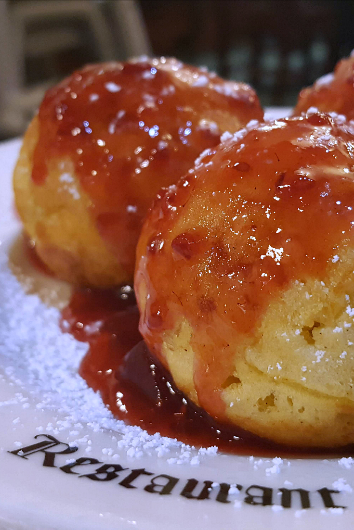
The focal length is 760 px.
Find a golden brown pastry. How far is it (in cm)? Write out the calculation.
Pixel: (115, 157)
Endpoints: (37, 253), (198, 70)
Size in pixels = √((198 - 37)² + (253 - 70)²) = 244 px
Actual size ≈ 4.6 cm
Distance from the camera = focal length × actual size / size in pixels = 760 × 4.6 / 244 = 14.3 cm
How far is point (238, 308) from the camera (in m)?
0.105
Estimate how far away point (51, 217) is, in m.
0.147
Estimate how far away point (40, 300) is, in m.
0.150
